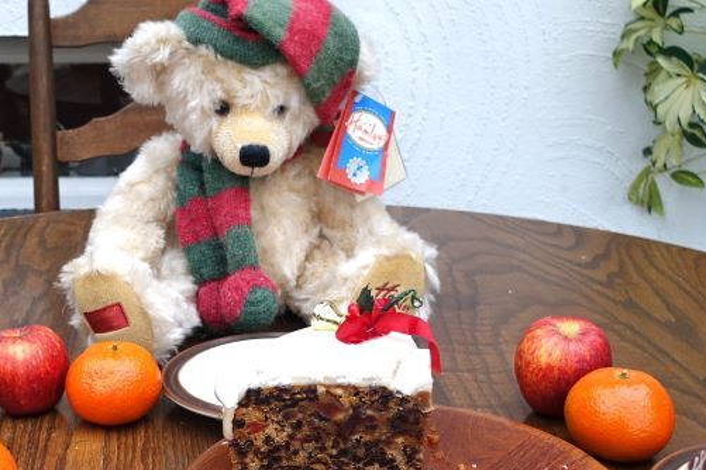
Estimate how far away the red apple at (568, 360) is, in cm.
100.8
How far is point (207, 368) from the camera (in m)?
1.073
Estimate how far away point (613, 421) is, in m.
0.922
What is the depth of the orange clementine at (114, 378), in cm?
99.2
